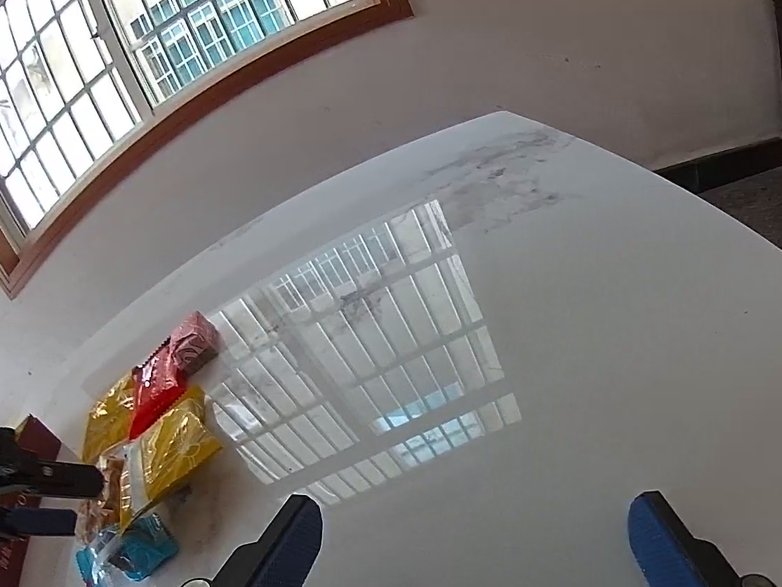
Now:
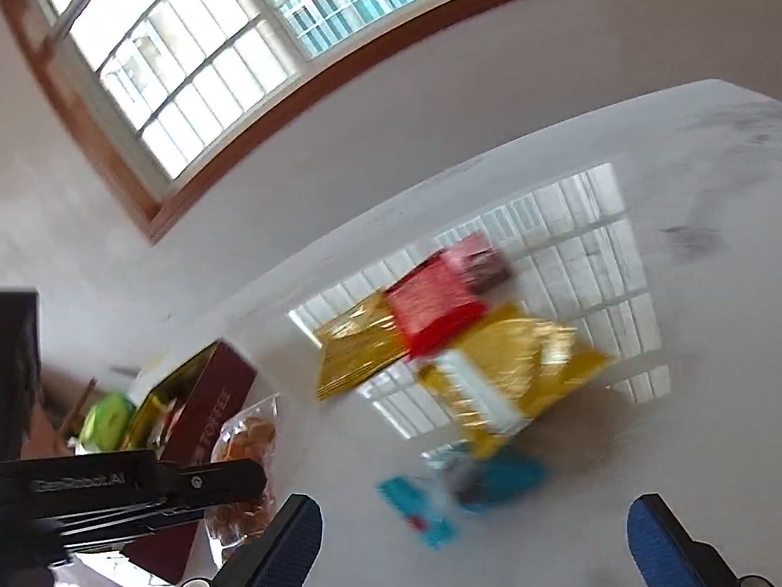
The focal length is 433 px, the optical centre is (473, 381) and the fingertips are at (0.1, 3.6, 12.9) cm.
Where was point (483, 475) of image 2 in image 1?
[124, 551]
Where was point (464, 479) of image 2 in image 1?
[112, 553]
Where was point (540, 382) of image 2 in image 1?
[169, 471]
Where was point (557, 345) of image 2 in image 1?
[189, 435]
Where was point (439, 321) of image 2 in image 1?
[149, 405]
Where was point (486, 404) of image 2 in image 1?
[133, 490]
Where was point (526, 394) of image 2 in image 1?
[155, 482]
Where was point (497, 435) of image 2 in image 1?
[131, 518]
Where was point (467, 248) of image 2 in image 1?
[182, 331]
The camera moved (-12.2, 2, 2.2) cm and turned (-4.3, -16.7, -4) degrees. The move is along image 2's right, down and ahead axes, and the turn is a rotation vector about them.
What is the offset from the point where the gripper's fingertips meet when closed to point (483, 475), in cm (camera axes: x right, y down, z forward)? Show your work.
In image 1: (124, 551)
Lens distortion: too large to triangulate
Estimated depth ≈ 16.4 cm
Right of the camera = (x - centre x) × depth / focal length = (483 - 473) × 16.4 / 433 = 0.4 cm
Down from the camera = (y - centre y) × depth / focal length = (475 - 381) × 16.4 / 433 = 3.6 cm
Offset = (right, down, depth) - fingertips = (0.4, 3.6, 16.4) - (0.1, 3.6, 12.9) = (0.3, 0.0, 3.5) cm
If I closed now, would that point be between the fingertips? no
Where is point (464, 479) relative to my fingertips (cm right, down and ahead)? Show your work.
In image 1: (112, 553)
Lens distortion: too large to triangulate
Estimated depth ≈ 16.3 cm
Right of the camera = (x - centre x) × depth / focal length = (464 - 473) × 16.3 / 433 = -0.3 cm
Down from the camera = (y - centre y) × depth / focal length = (479 - 381) × 16.3 / 433 = 3.7 cm
Offset = (right, down, depth) - fingertips = (-0.3, 3.7, 16.3) - (0.1, 3.6, 12.9) = (-0.4, 0.1, 3.4) cm
If I closed now, would that point be between the fingertips? no
